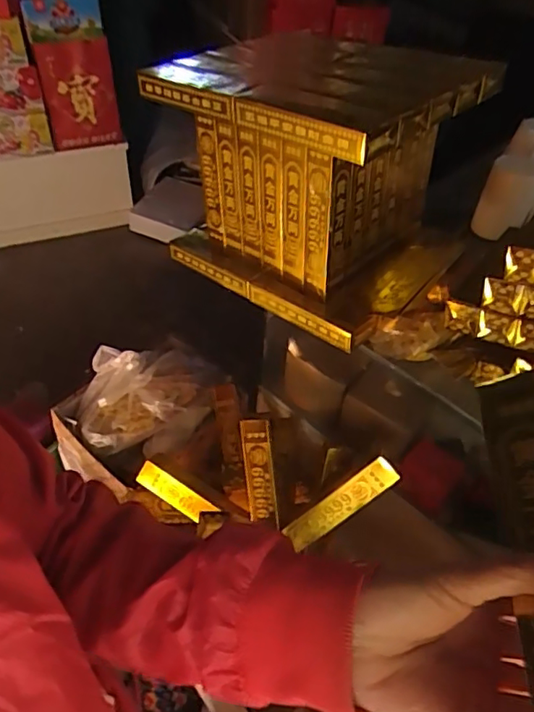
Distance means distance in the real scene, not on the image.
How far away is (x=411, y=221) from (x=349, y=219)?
7.82 inches

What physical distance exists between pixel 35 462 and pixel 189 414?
67.5cm

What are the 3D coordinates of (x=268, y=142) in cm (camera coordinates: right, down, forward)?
(0.1, -27.4, 70.3)

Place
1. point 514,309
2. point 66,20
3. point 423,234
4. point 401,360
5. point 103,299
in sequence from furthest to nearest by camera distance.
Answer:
point 103,299
point 66,20
point 423,234
point 401,360
point 514,309

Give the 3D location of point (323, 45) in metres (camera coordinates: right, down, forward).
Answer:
(0.082, -0.455, 0.803)

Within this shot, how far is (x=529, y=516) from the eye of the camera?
29.5cm

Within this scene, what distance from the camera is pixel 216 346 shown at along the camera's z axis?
212.7 centimetres

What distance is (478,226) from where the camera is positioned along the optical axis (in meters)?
1.038

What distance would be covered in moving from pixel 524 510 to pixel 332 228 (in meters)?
0.490

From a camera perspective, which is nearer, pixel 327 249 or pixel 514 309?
pixel 514 309

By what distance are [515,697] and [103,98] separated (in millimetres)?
2155

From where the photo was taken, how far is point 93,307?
2276mm

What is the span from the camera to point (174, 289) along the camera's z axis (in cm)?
222.9

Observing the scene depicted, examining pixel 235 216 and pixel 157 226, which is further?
pixel 157 226

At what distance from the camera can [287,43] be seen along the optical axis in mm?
893

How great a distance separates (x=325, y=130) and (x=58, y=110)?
178.2 cm

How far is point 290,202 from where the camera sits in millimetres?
736

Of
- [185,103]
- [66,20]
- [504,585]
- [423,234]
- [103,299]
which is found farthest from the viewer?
[103,299]

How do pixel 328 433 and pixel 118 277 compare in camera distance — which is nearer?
pixel 328 433

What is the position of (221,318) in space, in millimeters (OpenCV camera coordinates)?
(-175, -147, 2124)

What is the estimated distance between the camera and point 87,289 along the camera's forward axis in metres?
2.321

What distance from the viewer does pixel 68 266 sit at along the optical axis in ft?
7.726

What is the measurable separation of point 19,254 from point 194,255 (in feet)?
5.488
